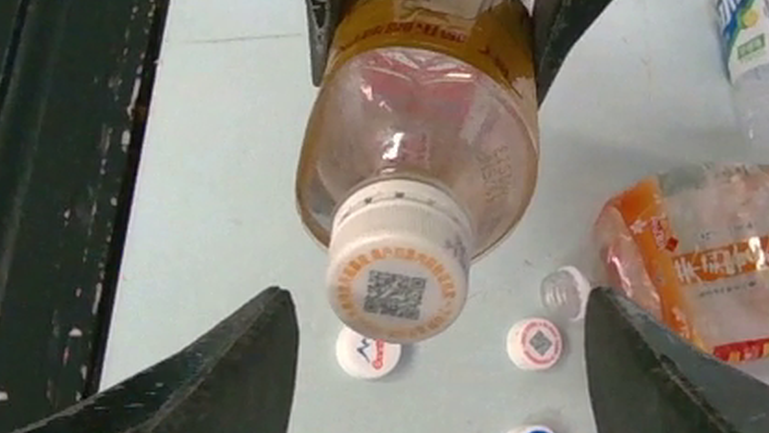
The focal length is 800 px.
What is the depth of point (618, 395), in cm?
11.4
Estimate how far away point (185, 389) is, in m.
0.09
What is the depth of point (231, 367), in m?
0.10
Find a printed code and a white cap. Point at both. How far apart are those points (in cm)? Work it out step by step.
Printed code: pixel (392, 298), depth ≈ 16.3 cm
White cap: pixel (398, 250), depth ≈ 15.7 cm
Offset in the image plane ≈ 1.0 cm
Depth offset = 16.3 − 15.7 = 0.6 cm
Straight-line distance = √(offset in the image plane² + depth offset²) = √(1.0² + 0.6²) = 1.2 cm
